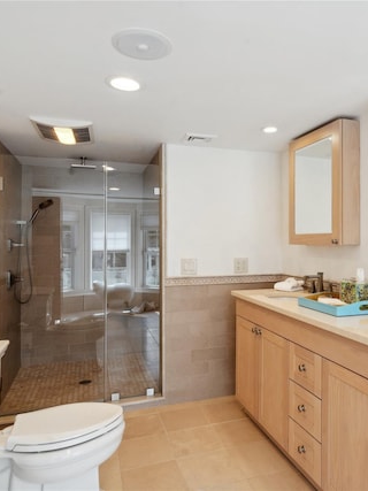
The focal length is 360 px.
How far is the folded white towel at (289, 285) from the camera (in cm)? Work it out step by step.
Endpoints: (273, 284), (302, 284)
Actual size ≈ 21.8 cm
Size in the image = 302 - 273 = 29 px
Depth = focal length · actual size / size in the image = 360 · 21.8 / 29 = 270.6 cm
